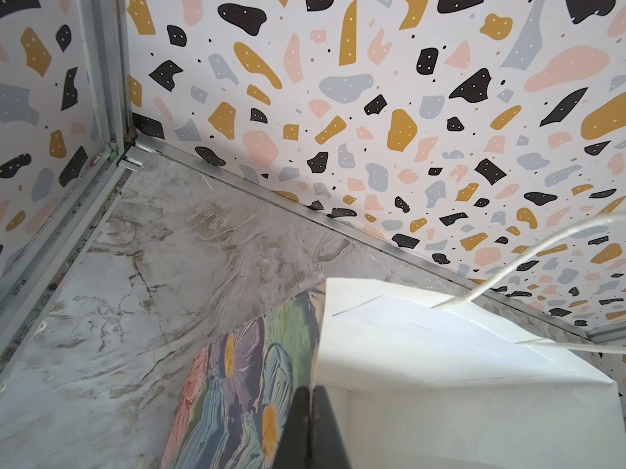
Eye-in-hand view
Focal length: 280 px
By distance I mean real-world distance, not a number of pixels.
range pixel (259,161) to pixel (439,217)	0.338 m
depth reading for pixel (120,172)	0.394 m
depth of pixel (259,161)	0.464 m
